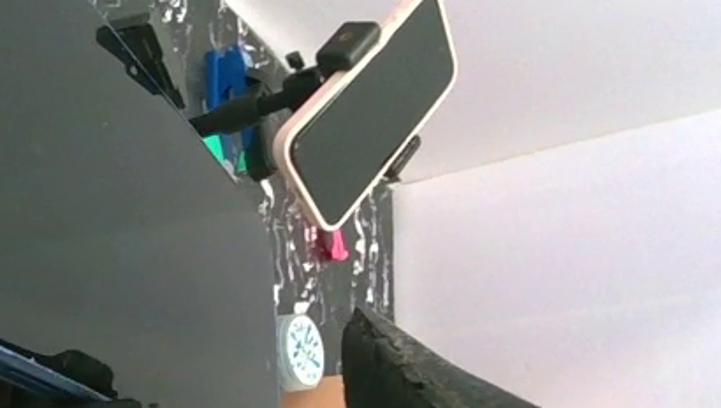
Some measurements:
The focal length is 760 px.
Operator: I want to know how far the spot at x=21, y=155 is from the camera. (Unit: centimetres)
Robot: 10.4 cm
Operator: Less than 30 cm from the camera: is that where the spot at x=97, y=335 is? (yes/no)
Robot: Yes
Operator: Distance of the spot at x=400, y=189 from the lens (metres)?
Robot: 1.169 m
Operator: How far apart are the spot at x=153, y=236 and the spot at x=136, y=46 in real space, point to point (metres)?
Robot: 0.040 m
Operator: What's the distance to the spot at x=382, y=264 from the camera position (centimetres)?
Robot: 103.6 cm
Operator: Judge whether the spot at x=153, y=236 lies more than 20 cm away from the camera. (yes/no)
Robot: No
